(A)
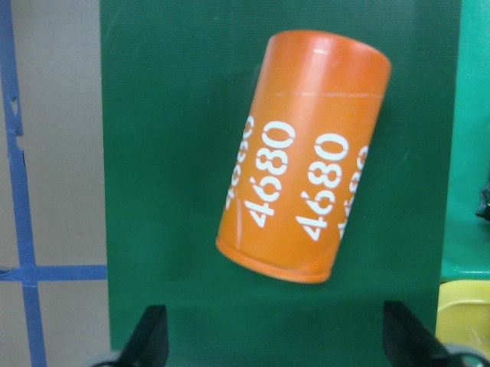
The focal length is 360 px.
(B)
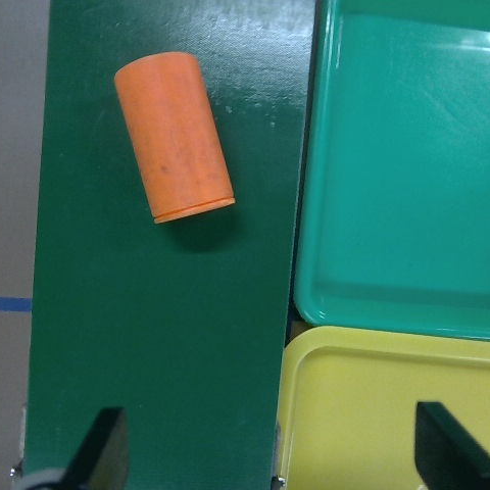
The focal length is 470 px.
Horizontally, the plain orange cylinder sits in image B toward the left.
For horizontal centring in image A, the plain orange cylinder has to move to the left.
